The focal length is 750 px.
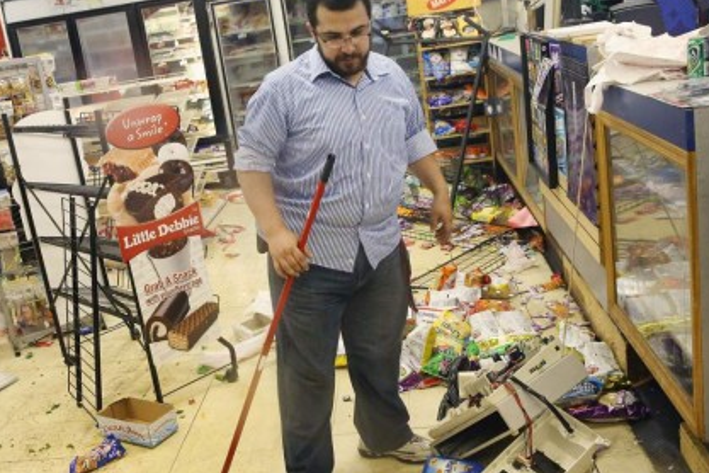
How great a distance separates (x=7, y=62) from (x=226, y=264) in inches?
85.8

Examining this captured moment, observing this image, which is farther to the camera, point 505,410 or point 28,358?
point 28,358

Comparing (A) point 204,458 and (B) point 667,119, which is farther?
(A) point 204,458

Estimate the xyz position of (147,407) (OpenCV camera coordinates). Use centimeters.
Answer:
(-100, 82, 360)

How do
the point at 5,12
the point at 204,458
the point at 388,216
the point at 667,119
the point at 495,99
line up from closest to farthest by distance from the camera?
the point at 667,119 < the point at 388,216 < the point at 204,458 < the point at 495,99 < the point at 5,12

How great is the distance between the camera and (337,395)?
3.69 m

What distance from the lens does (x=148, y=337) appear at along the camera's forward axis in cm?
367

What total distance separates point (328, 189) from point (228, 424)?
61.8 inches

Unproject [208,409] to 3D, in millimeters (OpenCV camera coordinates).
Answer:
(-727, 856, 3720)

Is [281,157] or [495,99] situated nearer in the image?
[281,157]

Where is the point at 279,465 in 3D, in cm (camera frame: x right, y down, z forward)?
(-31, 95, 315)

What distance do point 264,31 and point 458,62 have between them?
8.65 ft

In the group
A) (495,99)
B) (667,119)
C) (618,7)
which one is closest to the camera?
(667,119)

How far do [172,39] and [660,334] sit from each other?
22.5 ft

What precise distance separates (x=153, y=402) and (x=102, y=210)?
45.5 inches

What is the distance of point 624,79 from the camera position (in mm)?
2587

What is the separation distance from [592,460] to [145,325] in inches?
83.0

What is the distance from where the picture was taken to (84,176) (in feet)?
13.7

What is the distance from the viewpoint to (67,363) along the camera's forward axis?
13.8 ft

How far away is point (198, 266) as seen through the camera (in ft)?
12.5

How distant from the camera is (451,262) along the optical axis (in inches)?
204

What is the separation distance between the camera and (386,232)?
8.62 ft

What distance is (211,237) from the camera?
6674mm
